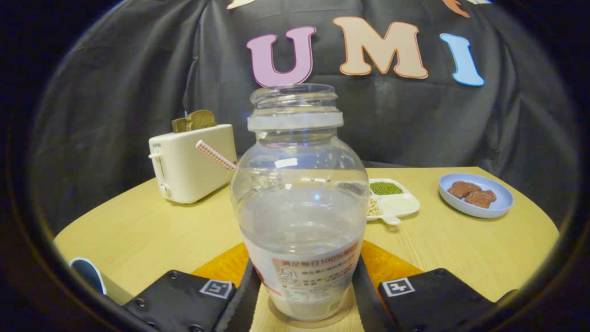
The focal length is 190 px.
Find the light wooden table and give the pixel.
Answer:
[157,239]

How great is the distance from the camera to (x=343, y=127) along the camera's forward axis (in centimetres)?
63.4

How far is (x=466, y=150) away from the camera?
479 millimetres

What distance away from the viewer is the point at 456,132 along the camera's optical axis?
48.1 centimetres

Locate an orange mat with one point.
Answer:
(390,268)

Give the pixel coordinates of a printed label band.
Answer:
(313, 273)

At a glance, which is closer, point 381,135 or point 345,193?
point 345,193

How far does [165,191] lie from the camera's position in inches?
12.70

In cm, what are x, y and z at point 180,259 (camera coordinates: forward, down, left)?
(18.6, 14.2, 15.8)

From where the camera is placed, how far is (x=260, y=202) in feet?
0.240

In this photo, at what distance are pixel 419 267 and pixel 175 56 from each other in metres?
1.182

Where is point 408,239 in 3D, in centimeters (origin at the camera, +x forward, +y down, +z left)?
(18.9, 10.9, -14.3)

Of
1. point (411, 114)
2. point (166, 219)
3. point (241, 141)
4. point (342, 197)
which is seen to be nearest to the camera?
point (342, 197)

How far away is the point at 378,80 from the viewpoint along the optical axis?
1.754 feet

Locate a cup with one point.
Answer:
(88,274)

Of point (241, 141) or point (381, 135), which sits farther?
point (241, 141)

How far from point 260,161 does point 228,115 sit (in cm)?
78.7

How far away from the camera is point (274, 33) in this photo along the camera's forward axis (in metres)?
0.585

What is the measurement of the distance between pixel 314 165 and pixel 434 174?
484mm

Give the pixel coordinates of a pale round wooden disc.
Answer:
(305, 323)

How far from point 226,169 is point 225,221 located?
0.188m

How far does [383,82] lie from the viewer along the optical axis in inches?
20.93
